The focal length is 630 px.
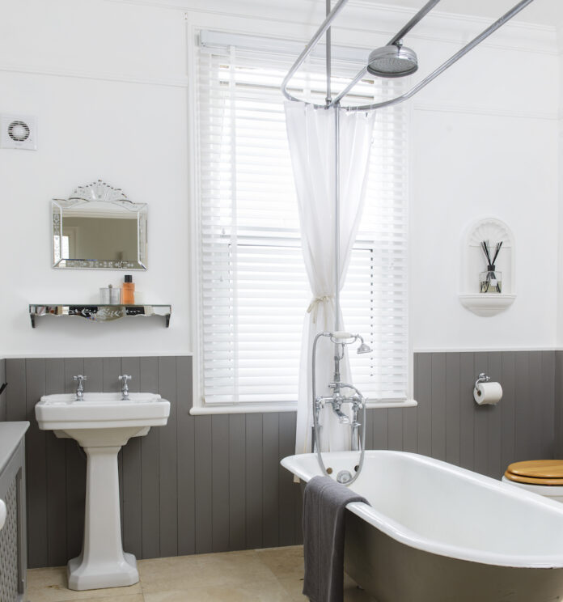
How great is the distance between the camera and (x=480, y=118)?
3662mm

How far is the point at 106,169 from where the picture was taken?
3.15 m

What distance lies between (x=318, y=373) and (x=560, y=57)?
8.02ft

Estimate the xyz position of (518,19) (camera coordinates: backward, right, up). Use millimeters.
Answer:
(-3645, 1375, 1639)

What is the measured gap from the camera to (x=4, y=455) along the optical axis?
212 cm

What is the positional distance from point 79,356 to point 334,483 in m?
1.42

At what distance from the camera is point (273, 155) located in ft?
11.0

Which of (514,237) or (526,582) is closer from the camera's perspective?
(526,582)

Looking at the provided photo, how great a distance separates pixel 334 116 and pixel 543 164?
1433 mm

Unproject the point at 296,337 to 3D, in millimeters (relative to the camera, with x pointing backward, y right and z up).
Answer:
(-3355, 80, -197)

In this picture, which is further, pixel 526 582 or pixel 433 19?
pixel 433 19

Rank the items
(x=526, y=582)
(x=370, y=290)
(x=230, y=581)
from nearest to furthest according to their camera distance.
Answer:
(x=526, y=582)
(x=230, y=581)
(x=370, y=290)

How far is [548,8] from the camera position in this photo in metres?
3.49

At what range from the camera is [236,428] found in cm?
329

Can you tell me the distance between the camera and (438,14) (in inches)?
139

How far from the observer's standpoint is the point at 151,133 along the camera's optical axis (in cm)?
321

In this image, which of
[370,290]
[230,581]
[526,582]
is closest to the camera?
[526,582]

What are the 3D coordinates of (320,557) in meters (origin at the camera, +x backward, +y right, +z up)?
(-2.43, 0.15, -0.99)

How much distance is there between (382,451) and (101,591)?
1445 millimetres

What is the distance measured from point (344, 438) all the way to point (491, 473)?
3.59ft

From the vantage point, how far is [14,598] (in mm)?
2389

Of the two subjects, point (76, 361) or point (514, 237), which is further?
point (514, 237)

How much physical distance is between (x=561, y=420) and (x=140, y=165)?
281 centimetres
